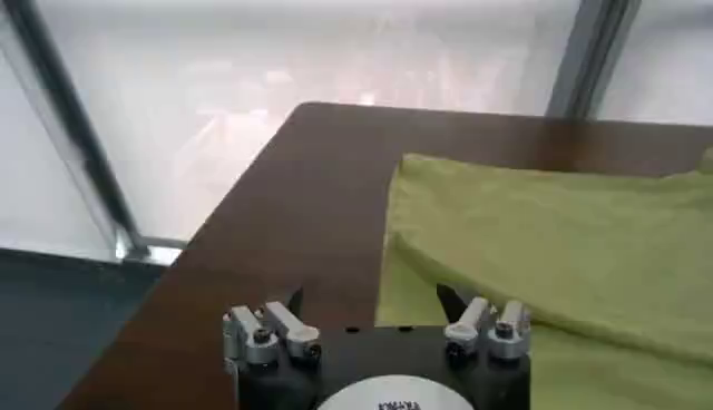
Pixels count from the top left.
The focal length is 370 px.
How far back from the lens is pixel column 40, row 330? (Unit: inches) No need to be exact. About 47 inches
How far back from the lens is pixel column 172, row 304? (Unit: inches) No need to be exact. About 13 inches
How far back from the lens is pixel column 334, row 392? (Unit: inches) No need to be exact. About 4 inches
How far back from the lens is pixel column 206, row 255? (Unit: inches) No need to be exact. About 14 inches
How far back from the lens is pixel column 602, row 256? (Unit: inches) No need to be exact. About 13 inches
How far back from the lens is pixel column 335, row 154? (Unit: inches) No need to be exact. About 21 inches
